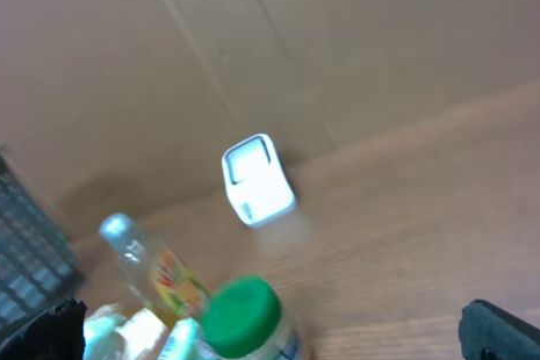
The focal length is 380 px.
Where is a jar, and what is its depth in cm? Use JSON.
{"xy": [253, 335], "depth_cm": 27.9}
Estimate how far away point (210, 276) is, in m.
0.52
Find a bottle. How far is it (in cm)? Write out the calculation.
Position in the image: (167, 287)
Edges: (129, 286), (170, 251)
Span in pixels = sqrt((170 - 129)^2 + (286 - 251)^2) = 54 px
Real span ≈ 5.3 cm
Depth = focal length * real span / span in pixels = 380 * 5.3 / 54 = 37.3 cm
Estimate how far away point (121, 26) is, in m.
0.62
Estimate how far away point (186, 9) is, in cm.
58.2
